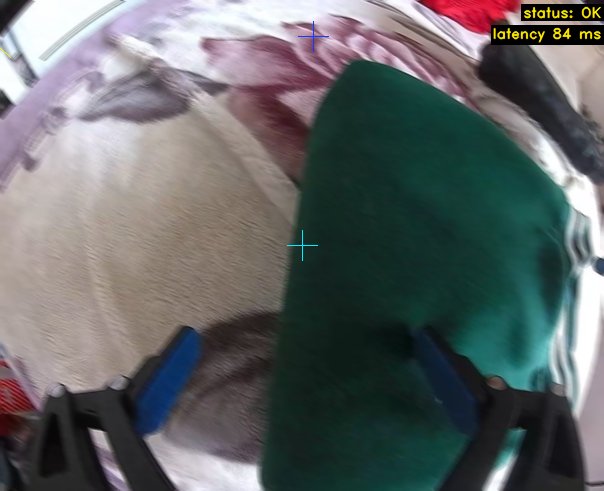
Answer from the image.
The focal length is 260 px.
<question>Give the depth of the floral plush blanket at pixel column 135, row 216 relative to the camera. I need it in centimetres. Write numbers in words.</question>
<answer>eighteen centimetres</answer>
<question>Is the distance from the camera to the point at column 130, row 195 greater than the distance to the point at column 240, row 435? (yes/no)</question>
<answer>yes</answer>
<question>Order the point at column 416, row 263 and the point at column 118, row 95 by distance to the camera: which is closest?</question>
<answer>the point at column 416, row 263</answer>
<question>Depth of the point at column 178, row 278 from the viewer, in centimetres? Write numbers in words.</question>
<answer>eighteen centimetres</answer>
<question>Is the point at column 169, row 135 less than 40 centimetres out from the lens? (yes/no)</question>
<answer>yes</answer>
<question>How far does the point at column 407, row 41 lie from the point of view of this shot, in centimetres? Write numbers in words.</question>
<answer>thirty-four centimetres</answer>
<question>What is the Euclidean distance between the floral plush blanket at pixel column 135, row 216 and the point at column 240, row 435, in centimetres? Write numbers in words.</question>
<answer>nineteen centimetres</answer>
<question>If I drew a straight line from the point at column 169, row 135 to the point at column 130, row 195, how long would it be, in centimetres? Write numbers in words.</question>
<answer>seven centimetres</answer>
